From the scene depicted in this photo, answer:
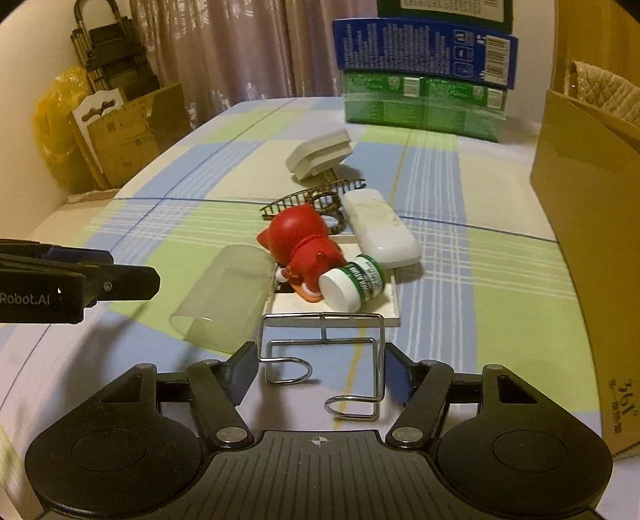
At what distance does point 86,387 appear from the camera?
0.548 ft

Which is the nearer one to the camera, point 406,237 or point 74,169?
point 406,237

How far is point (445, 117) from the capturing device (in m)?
0.391

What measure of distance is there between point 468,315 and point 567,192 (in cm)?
16.8

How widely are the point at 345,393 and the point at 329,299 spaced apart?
0.062m

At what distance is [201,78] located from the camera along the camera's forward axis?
1.343 metres

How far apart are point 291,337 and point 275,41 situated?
155.4 cm

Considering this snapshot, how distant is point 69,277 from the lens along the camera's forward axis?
0.082 meters

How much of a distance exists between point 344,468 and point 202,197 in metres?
0.353

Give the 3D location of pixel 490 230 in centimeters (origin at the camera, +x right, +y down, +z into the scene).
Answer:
(16.0, -4.3, 24.6)

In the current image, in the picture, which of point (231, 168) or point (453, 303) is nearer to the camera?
point (453, 303)

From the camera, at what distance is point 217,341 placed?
0.186 metres

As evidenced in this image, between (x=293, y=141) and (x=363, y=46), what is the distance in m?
0.191

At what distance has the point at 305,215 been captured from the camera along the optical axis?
21.3cm

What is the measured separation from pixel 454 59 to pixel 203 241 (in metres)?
0.421

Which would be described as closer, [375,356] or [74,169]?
[375,356]

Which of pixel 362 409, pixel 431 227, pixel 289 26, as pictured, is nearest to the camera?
pixel 362 409

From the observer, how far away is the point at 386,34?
32.4 cm

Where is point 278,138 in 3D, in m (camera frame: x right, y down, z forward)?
(-0.065, -0.220, 0.442)

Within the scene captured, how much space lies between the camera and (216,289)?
208mm

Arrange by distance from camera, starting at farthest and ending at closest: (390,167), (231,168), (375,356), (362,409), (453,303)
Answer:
(231,168) → (390,167) → (453,303) → (375,356) → (362,409)

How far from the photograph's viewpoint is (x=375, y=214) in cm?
23.8

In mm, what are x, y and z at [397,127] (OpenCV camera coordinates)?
(127, -245, 437)
